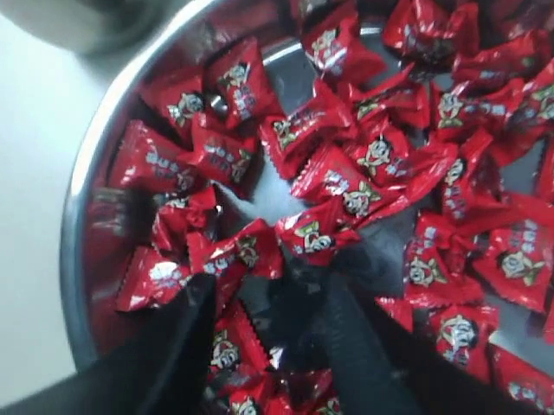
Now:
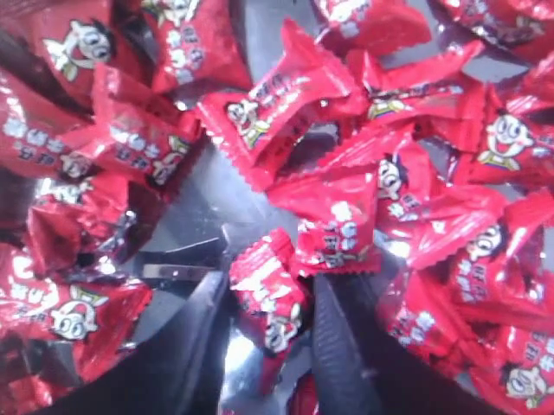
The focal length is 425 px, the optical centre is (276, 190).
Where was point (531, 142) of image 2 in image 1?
[462, 104]
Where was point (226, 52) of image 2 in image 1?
[268, 96]
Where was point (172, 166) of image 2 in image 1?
[243, 169]
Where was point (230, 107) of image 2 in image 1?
[275, 124]
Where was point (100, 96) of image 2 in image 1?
[197, 129]
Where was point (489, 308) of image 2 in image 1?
[472, 217]
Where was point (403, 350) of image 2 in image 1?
on the gripper
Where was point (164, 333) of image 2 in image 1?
on the gripper
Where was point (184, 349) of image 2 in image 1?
on the gripper
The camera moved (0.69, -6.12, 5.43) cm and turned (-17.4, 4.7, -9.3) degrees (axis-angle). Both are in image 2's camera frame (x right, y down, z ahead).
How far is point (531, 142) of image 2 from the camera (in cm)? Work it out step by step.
Same point in image 1: (462, 104)
Lens distortion: small
Without the rotation = (462, 104) rotated by (17.4, -4.7, 9.3) degrees = (461, -5)
Parallax in y = -5 - 142 = -147 px
Pixels from centre = -5 - 190 = -195 px
Depth = (focal length * move down - pixels from centre * move ahead) / parallax = (425 * (-6.12) - (-195) * 5.43) / (-147) = (-2601 - (-1058.85)) / (-147) = -1542.15 / (-147) = 10.5 cm
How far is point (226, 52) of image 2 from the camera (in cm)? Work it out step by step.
Same point in image 1: (268, 96)
Lens distortion: small
Without the rotation = (268, 96) rotated by (17.4, -4.7, 9.3) degrees = (258, -57)
Parallax in y = -57 - 52 = -109 px
Pixels from centre = -57 - 190 = -247 px
Depth = (focal length * move down - pixels from centre * move ahead) / parallax = (425 * (-6.12) - (-247) * 5.43) / (-109) = (-2601 - (-1341.21)) / (-109) = -1259.79 / (-109) = 11.6 cm
